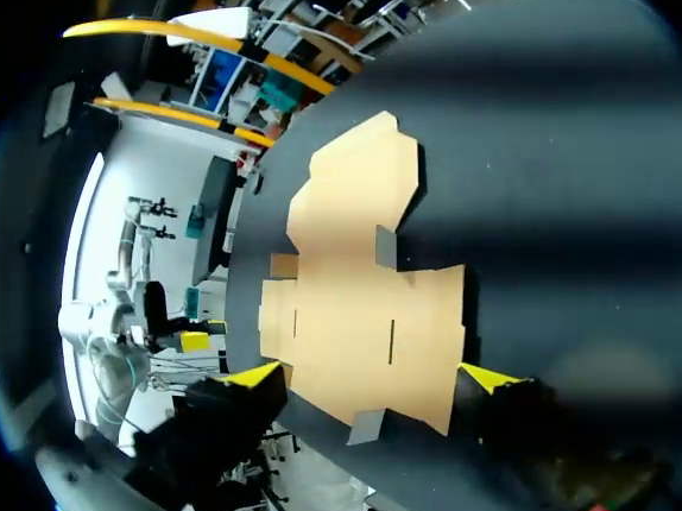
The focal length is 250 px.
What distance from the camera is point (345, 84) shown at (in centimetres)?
43.7

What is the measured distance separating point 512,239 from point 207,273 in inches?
57.52

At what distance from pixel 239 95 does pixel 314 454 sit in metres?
3.757

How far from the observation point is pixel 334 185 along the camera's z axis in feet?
1.182

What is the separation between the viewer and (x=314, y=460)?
1.418 m

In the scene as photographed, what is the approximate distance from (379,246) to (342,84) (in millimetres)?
430

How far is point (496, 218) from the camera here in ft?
0.566

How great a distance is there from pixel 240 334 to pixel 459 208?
0.596 metres

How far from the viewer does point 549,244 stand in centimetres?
13.4

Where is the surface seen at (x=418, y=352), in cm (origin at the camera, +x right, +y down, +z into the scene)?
(6.8, 8.6, 20.2)

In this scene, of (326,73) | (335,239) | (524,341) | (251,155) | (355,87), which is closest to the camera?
(524,341)

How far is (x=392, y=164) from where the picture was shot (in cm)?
27.4

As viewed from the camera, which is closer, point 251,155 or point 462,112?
point 462,112

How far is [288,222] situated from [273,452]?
2612mm

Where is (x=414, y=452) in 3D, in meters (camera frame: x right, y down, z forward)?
(0.066, 0.189, 0.177)

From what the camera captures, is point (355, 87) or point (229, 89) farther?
point (229, 89)

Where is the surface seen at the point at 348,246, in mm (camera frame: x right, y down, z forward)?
(9, -11, 307)

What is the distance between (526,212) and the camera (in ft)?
0.497

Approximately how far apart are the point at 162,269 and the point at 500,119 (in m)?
3.265

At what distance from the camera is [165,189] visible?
2.578 metres

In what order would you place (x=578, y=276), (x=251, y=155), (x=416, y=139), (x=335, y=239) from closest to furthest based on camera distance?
1. (x=578, y=276)
2. (x=416, y=139)
3. (x=335, y=239)
4. (x=251, y=155)

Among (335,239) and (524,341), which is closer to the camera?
(524,341)

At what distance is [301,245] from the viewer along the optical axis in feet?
1.316
